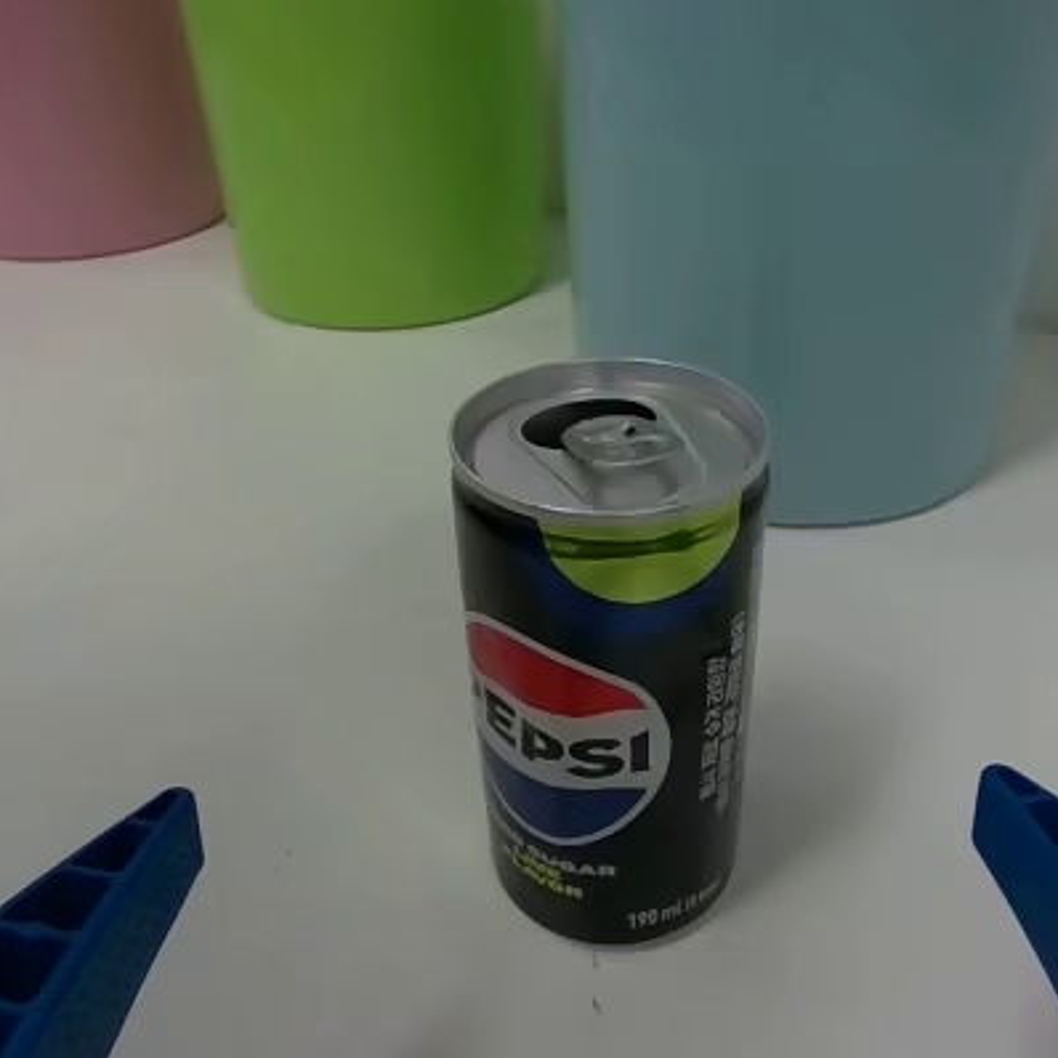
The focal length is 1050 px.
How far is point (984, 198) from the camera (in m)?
0.276
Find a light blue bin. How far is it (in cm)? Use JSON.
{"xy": [833, 54], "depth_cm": 24.9}
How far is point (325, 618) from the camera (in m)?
0.294
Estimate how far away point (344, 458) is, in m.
0.369
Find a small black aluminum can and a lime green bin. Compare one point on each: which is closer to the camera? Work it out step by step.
Small black aluminum can: at (610, 644), depth ≈ 16.3 cm
Lime green bin: at (352, 14), depth ≈ 39.0 cm
Comparison: 16.3 < 39.0
Closer: small black aluminum can
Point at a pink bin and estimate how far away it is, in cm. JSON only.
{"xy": [62, 3], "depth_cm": 48.7}
